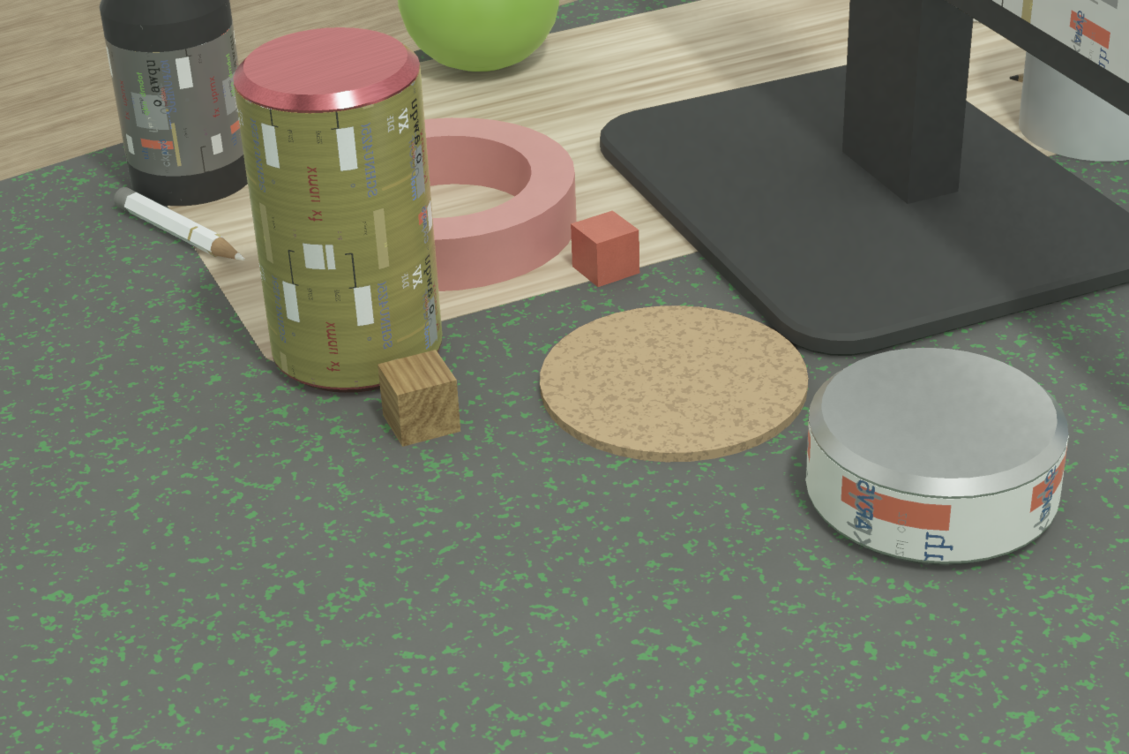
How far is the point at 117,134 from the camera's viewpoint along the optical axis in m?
2.38

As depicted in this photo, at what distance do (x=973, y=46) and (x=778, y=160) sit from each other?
178mm

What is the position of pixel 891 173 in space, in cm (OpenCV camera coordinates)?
(13.9, -8.6, 81.0)

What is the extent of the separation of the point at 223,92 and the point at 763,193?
9.39 inches

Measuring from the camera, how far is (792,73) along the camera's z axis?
0.94m

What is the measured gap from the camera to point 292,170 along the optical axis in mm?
663

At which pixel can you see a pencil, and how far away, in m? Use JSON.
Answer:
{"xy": [175, 223], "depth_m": 0.816}

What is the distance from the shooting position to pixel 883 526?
0.61 meters

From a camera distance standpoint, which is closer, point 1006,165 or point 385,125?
point 385,125

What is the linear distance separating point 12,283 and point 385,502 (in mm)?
232

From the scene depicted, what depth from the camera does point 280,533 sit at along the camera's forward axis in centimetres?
64.6

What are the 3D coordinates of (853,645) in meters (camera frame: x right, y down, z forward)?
(0.089, 0.083, 0.588)

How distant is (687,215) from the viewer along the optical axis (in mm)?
802

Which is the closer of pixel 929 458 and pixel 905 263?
pixel 929 458

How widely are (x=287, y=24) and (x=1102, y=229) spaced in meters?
2.02

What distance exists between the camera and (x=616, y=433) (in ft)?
2.23

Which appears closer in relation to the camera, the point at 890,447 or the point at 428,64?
the point at 890,447

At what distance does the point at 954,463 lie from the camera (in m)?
0.61
